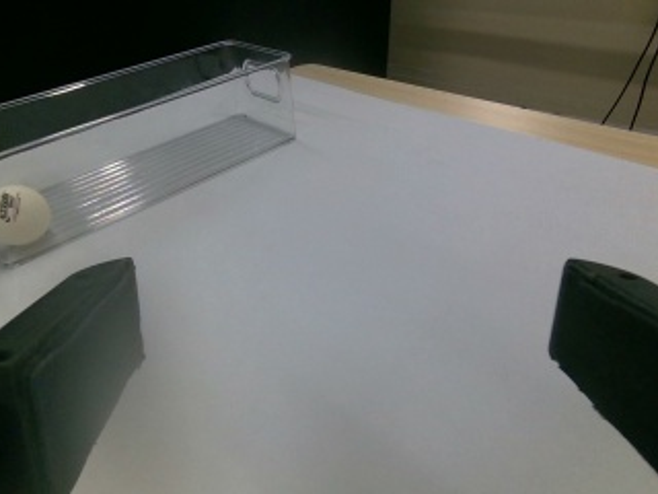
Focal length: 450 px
(1) What depth does the camera see the surface at (404, 178) at? Reply in plain English.
Solution: Maybe 33.5 centimetres.
(2) I'd like to know which is nearer the camera: the surface at (344, 237) or the surface at (578, 447). Reply in plain English.
Solution: The surface at (578, 447), it seems.
(3) Along the viewing direction, how far away is the ball @ (13, 213)? Reply in plain English.
Solution: 26.7 centimetres, roughly.
